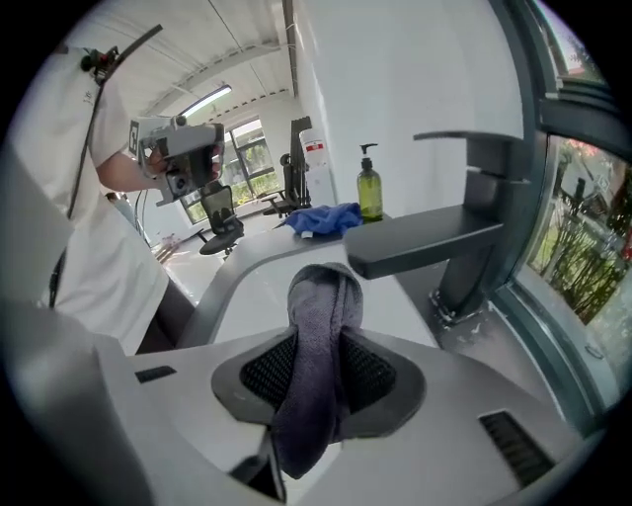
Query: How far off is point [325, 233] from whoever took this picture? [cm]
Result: 36.2 centimeters
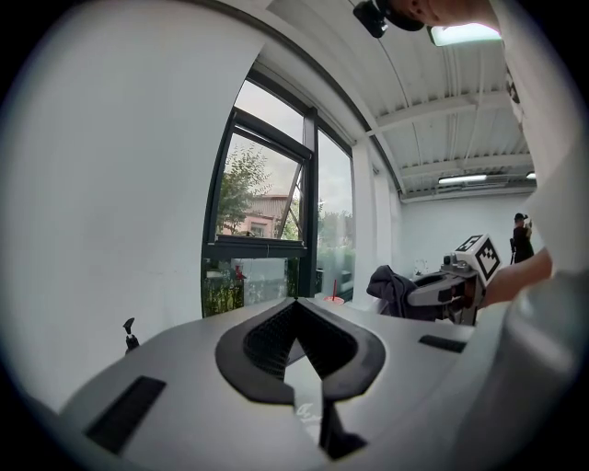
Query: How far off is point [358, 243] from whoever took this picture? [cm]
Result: 153.3 centimeters
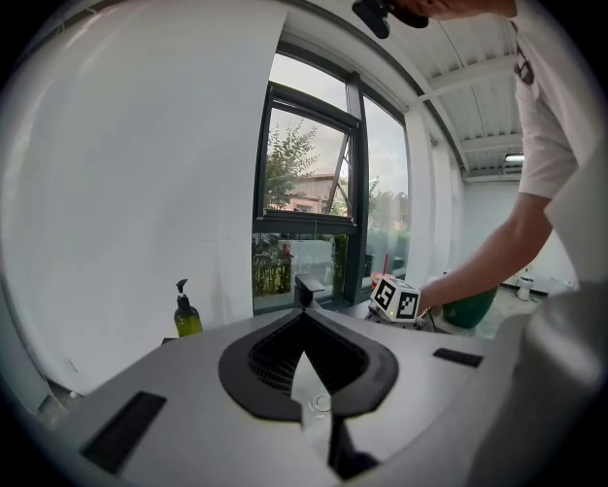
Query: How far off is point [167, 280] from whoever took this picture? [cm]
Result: 34.1 centimeters
